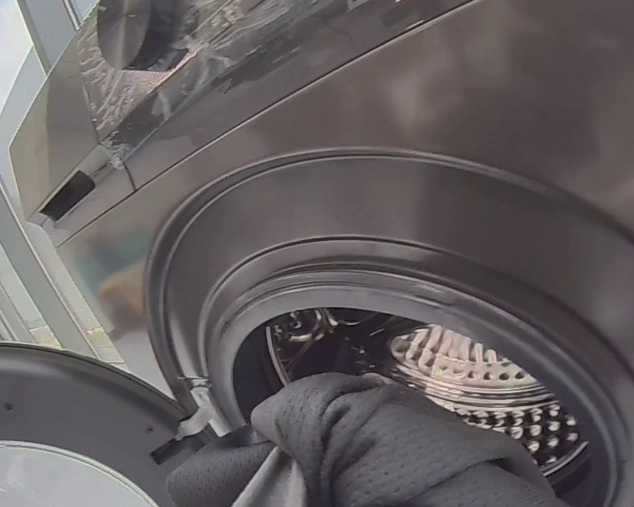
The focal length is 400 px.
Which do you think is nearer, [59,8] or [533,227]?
[533,227]

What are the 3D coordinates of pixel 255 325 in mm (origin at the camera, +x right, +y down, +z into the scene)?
(-43, 51, 278)

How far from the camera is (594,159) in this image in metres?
0.131

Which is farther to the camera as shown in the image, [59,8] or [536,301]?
[59,8]

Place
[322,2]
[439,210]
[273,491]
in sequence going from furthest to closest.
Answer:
1. [439,210]
2. [322,2]
3. [273,491]

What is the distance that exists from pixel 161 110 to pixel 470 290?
0.193m

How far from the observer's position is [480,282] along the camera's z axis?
0.618 ft

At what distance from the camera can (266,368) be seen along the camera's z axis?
1.333 ft

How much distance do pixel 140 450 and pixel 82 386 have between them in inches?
3.22

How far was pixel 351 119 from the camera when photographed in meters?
0.169

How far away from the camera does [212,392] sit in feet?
1.234

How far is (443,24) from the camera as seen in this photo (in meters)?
0.132

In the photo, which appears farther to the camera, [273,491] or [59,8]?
[59,8]

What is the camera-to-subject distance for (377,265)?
0.212 m

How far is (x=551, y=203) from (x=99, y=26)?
0.836 feet

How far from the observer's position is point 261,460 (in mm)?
94

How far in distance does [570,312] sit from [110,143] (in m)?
0.286

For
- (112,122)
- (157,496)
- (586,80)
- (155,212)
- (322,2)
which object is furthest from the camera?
(157,496)

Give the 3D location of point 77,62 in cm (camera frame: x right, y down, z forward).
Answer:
(-17.1, -13.4, 24.3)

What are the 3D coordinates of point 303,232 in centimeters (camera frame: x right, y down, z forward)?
(-0.7, -1.1, 22.4)

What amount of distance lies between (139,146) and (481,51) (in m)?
0.205

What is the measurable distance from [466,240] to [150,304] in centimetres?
26.7

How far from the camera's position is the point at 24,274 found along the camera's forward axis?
2265 millimetres
